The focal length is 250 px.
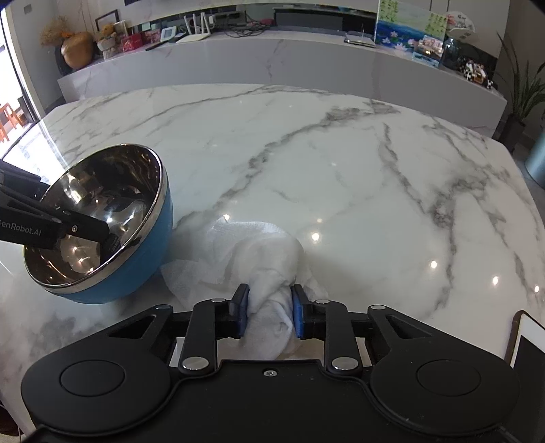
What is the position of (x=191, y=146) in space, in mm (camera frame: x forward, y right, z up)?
(286, -95, 100)

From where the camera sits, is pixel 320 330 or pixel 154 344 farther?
pixel 320 330

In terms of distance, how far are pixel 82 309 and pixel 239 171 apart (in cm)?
20.0

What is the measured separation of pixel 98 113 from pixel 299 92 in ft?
1.306

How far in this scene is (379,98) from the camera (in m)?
1.114

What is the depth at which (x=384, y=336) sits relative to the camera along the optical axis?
6.6 centimetres

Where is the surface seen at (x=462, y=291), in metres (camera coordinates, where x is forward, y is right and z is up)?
(0.165, 0.160, -0.052)

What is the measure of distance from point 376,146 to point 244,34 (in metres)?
1.307

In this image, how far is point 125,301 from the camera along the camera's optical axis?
172mm

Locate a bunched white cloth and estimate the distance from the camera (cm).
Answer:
(266, 266), 13.4 cm

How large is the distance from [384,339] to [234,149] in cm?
25.7

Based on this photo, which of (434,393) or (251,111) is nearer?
(434,393)

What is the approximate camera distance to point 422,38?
88.3 cm

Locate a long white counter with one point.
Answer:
(272,64)

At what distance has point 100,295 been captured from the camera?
12.1 centimetres

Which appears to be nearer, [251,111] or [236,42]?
[251,111]

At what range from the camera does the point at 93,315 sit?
16.3 cm

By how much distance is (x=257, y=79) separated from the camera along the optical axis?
1.233m

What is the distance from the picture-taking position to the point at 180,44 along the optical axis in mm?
1124

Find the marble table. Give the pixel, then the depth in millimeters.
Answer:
(340,163), 257 millimeters
